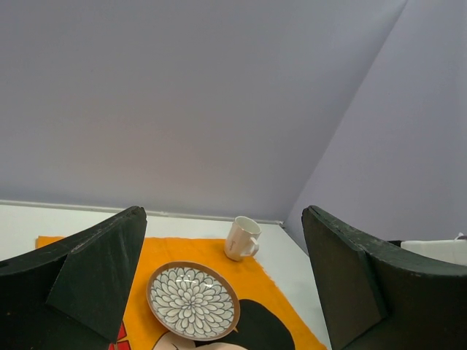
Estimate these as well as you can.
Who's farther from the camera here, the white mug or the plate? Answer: white mug
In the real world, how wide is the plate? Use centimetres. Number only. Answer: 20.3
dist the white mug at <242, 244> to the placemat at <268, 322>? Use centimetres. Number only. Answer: 21.0
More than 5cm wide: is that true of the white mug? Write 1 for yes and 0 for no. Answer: 1
